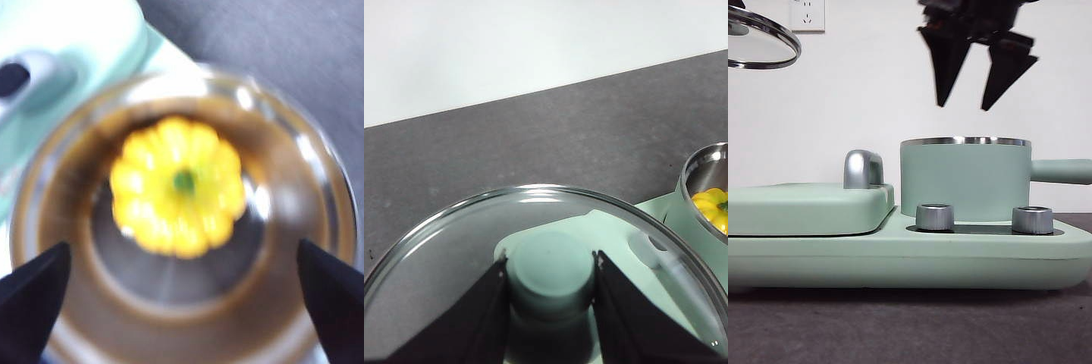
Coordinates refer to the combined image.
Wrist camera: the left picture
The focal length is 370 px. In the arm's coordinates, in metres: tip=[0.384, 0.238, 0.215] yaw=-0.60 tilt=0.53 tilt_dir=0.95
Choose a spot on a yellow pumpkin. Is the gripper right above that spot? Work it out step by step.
Yellow pumpkin: at (179, 184)
Going straight down, the gripper lands at: (181, 241)
Error right in the picture: about -0.002 m
Error up in the picture: about 0.029 m
Picture right, in the arm's axes = (cos(yaw), sin(yaw)) = (cos(-0.60), sin(-0.60)) = (0.825, -0.565)
Picture up, in the arm's axes = (-sin(yaw), cos(yaw)) = (0.565, 0.825)
Move = error right * picture right + error up * picture up = -0.002 * (0.825, -0.565) + 0.029 * (0.565, 0.825) = (0.015, 0.025) m
Target = tip + move = (0.384, 0.238) + (0.015, 0.025) = (0.399, 0.263) m
Length of the move = sqrt(0.015^2 + 0.025^2) = 0.029 m
Lined up (within 0.02 m)? 0.029 >= 0.02, so no
